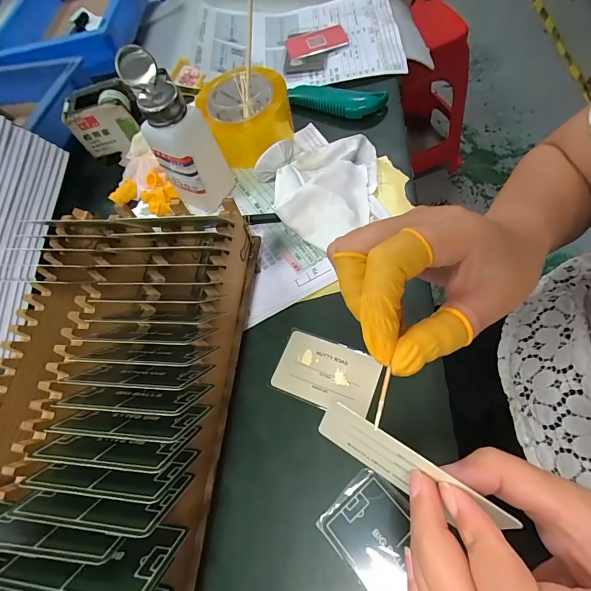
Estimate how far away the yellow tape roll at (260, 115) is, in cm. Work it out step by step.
Edge pixels: (206, 83), (253, 167)
True span ~ 11.5 cm
Span in pixels = sqrt((253 - 206)**2 + (167 - 83)**2) = 96 px
Focal length ~ 360 px
Depth = focal length * true span / span in pixels = 360 * 11.5 / 96 = 43.1 cm
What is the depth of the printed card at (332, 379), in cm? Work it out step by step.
Edge pixels: (279, 360), (374, 393)
True span ~ 8.6 cm
Span in pixels = sqrt((374 - 279)**2 + (393 - 360)**2) = 101 px
Depth = focal length * true span / span in pixels = 360 * 8.6 / 101 = 30.7 cm
